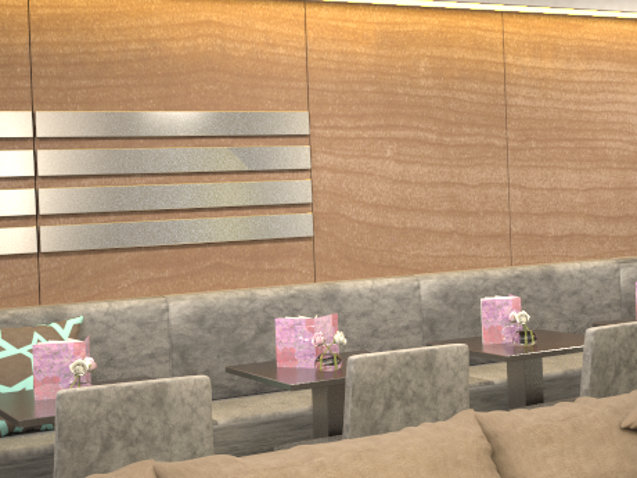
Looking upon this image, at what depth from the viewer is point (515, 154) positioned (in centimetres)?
539

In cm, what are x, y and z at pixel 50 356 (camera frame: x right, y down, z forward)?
(-75, 33, 361)

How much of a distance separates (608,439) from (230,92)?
7.83 ft

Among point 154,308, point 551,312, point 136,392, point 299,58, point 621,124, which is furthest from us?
point 621,124

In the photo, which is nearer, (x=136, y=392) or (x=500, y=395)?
(x=136, y=392)

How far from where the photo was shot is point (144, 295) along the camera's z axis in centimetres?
467

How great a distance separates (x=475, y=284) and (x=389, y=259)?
374mm

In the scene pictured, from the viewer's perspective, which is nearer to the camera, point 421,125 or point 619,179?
point 421,125

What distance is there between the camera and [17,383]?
4.14 meters

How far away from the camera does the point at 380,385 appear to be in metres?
3.42

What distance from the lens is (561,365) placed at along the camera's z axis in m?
4.98

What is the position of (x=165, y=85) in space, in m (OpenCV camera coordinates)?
(-0.57, -0.58, 4.68)

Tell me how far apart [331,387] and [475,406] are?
930 mm

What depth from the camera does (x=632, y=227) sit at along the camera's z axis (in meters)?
5.70

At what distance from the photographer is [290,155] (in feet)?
16.1

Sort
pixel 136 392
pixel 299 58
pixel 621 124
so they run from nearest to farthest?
pixel 136 392, pixel 299 58, pixel 621 124

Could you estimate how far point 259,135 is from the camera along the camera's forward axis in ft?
15.9

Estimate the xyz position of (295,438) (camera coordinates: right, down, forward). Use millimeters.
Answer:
(-74, 689, 4312)

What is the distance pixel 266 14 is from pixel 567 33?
149 centimetres

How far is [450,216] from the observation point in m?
5.25

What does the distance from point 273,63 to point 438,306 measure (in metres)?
1.19

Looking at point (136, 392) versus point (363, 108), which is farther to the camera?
point (363, 108)

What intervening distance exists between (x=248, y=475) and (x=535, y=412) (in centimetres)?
78
